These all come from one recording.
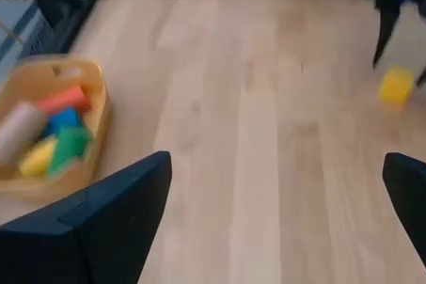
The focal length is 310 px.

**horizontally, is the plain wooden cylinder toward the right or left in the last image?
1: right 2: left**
2

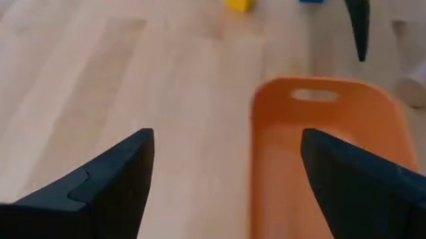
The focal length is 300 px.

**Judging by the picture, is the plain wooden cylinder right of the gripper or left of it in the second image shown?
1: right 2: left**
1

